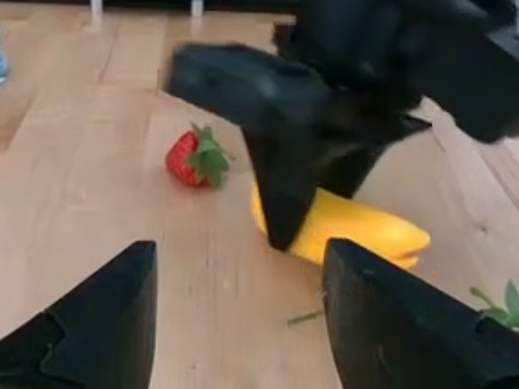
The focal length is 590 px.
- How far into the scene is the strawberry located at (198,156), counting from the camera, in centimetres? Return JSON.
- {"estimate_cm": 35.6}
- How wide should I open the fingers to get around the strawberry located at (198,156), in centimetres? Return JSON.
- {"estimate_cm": 3.7}
